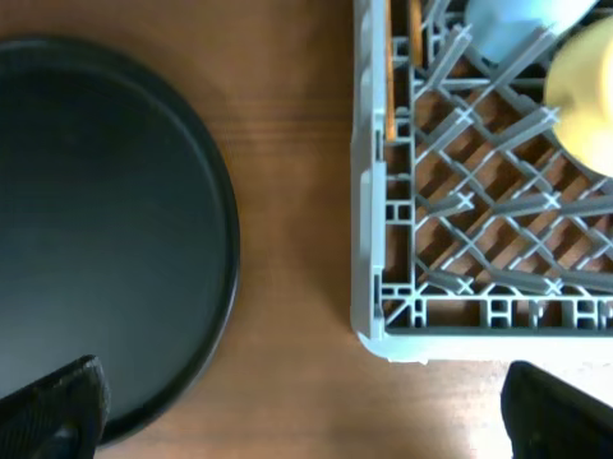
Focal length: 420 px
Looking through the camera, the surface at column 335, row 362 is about 356 millimeters away.
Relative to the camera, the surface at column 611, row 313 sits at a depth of 319 millimeters.
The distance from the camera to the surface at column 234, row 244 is 354 millimeters.
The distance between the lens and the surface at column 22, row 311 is 367 millimeters.
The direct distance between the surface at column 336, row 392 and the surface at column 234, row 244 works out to 154 millimeters.
